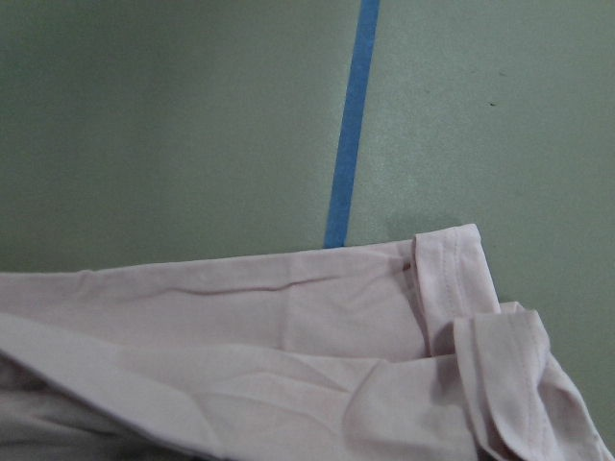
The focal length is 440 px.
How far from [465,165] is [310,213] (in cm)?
8.4

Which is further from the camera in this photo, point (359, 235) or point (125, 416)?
point (359, 235)

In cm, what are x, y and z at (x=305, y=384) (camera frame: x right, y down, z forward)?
(-0.1, 6.3, 18.0)

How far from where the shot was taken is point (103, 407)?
15.8 centimetres

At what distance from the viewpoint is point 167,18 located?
0.705 ft

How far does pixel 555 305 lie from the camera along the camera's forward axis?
21.0cm

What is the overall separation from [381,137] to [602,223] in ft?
0.40

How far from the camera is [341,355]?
0.19 meters

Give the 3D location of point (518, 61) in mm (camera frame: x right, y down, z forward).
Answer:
(116, -93, 246)

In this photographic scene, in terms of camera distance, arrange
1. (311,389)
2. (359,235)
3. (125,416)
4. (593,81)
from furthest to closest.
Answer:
(593,81) > (359,235) > (311,389) > (125,416)

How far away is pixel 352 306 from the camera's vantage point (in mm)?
193

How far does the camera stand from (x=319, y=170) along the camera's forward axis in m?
0.21

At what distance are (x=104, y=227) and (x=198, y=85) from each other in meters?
0.08

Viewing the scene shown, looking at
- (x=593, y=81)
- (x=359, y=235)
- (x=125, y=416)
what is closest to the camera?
(x=125, y=416)

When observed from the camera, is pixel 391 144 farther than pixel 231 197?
Yes

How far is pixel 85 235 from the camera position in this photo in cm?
18.1

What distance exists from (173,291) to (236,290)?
0.084 ft

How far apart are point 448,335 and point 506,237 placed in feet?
0.19

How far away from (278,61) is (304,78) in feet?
0.05

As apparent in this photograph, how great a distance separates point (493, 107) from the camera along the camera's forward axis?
0.23 meters

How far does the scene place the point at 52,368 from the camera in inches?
6.32

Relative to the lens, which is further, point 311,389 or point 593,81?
point 593,81

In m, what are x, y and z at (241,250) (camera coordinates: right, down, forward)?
(-0.029, 0.009, 0.191)
